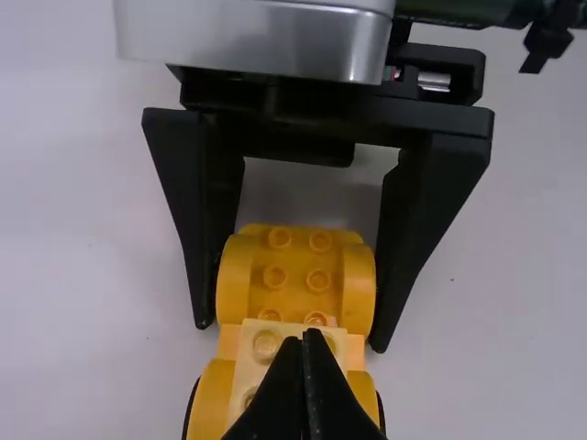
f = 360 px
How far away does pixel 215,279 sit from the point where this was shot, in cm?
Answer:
13.4 centimeters.
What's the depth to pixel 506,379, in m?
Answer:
0.139 meters.
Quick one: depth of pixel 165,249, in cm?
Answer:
15.9 centimeters.
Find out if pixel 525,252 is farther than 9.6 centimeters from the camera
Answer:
Yes.
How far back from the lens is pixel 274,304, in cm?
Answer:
12.8 centimeters.
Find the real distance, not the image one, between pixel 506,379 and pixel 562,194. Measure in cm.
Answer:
10.3 centimeters.
